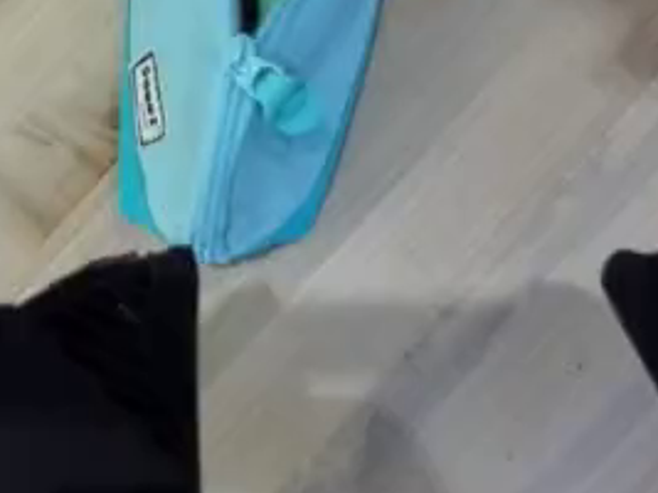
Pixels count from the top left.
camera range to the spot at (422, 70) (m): 0.365
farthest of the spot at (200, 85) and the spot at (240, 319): spot at (240, 319)
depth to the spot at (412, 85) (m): 0.364
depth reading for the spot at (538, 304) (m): 0.351
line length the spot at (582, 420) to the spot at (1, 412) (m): 0.272
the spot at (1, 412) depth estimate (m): 0.110
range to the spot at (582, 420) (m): 0.345
